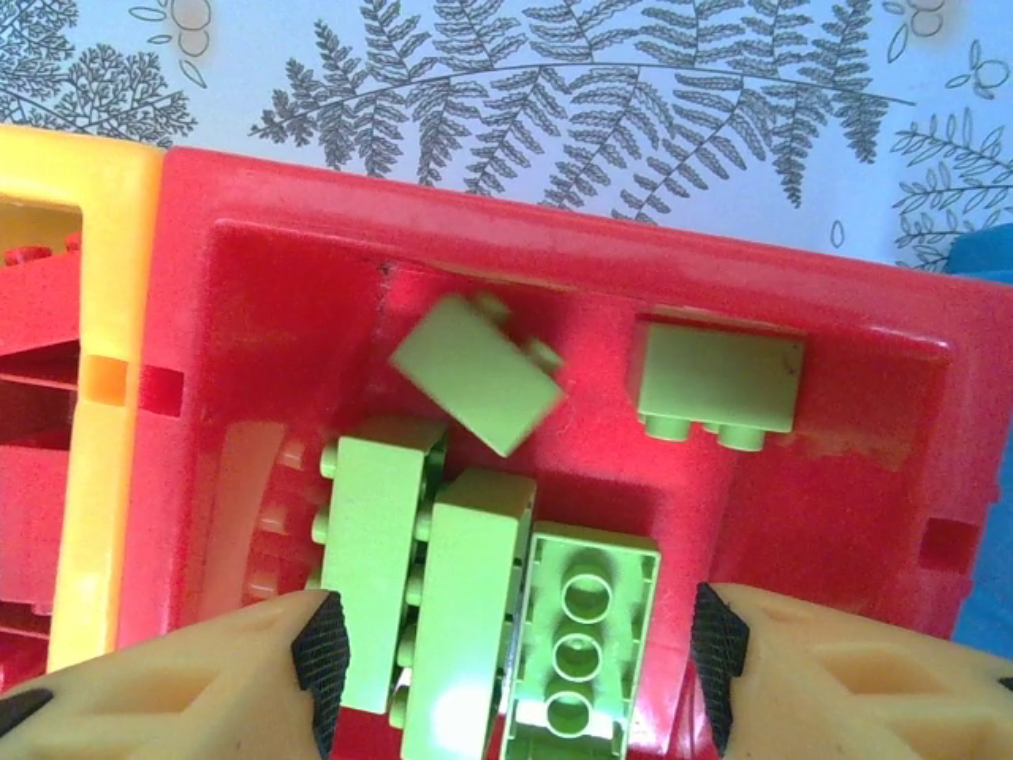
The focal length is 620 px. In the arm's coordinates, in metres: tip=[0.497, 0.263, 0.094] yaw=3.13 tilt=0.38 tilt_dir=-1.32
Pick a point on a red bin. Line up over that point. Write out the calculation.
Red bin: at (553, 219)
Spot straight below the gripper: (538, 518)
Offset right in the image ≈ 0.006 m
Offset up in the image ≈ 0.058 m
Image right, in the arm's axes = (cos(yaw), sin(yaw)) = (cos(3.13), sin(3.13)) = (-1.000, 0.012)
Image up, in the arm's axes = (-sin(yaw), cos(yaw)) = (-0.012, -1.000)
Move = offset right × image right + offset up × image up = 0.006 × (-1.000, 0.012) + 0.058 × (-0.012, -1.000) = (-0.007, -0.058) m
New position = tip + move = (0.497, 0.263) + (-0.007, -0.058) = (0.490, 0.205) m
Distance to move = √((-0.007)² + (-0.058)²) = 0.058 m
Lined up before moving (within 0.02 m)? 0.058 ≥ 0.02, so no
